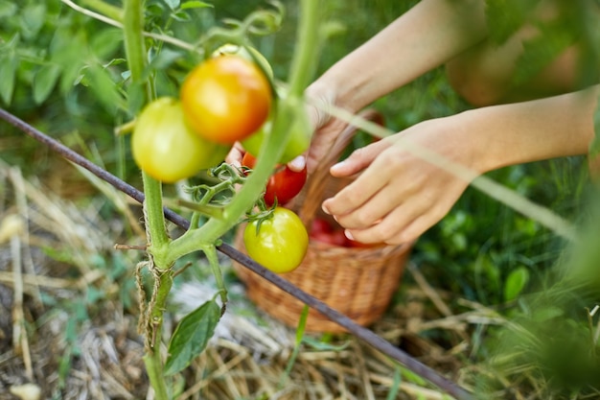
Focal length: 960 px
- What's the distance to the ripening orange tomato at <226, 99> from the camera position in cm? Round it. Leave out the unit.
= 68
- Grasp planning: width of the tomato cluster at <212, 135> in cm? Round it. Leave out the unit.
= 11
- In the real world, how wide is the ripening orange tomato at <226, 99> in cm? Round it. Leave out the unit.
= 6
